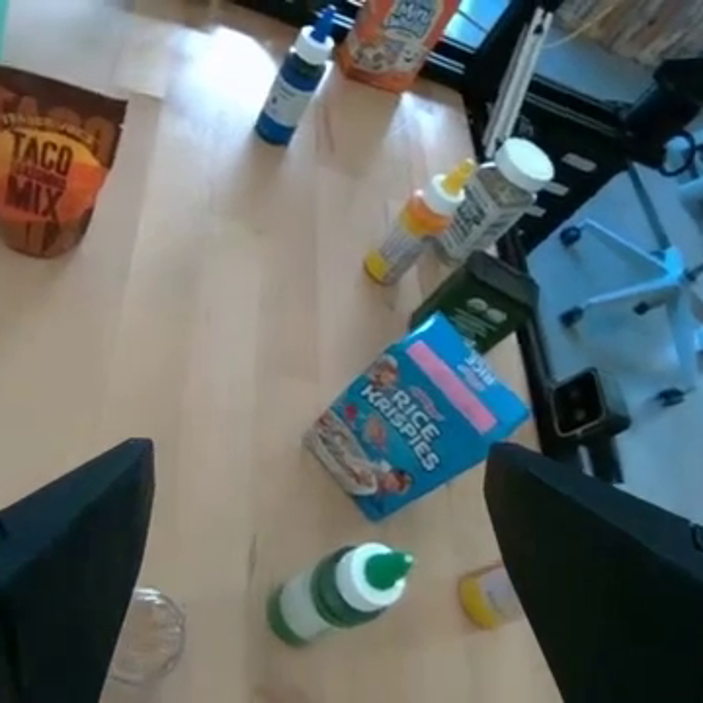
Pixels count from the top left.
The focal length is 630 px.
Viewing the camera frame correctly, on which side of the gripper is the taco mix packet near <47, 125>, right or left? Return JSON.
Answer:
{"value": "left"}
Which way should the camera turn, left or right, for the seasoning jar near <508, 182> to leave the frame before whatever is at the centre of the current view does? Return JSON.
Answer:
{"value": "left"}
Which way, left or right, is the wrong direction to pan the camera to centre the seasoning jar? Return JSON.
Answer:
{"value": "left"}
